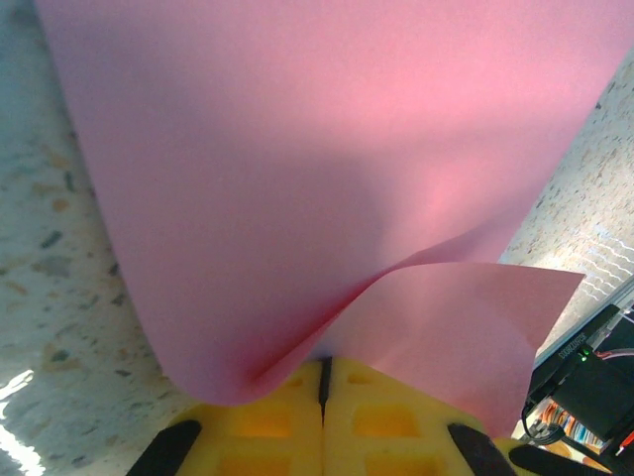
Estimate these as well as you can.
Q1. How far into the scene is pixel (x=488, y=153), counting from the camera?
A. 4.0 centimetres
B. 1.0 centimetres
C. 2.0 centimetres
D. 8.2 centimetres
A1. D

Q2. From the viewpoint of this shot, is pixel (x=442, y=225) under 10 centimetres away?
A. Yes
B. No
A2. A

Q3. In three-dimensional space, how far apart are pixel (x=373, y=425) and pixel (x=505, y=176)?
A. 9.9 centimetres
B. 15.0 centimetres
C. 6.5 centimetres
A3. C

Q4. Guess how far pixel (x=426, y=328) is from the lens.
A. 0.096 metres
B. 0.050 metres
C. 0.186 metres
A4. A

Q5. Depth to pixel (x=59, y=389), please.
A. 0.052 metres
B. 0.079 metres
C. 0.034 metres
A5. A

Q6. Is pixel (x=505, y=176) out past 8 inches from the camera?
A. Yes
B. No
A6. B

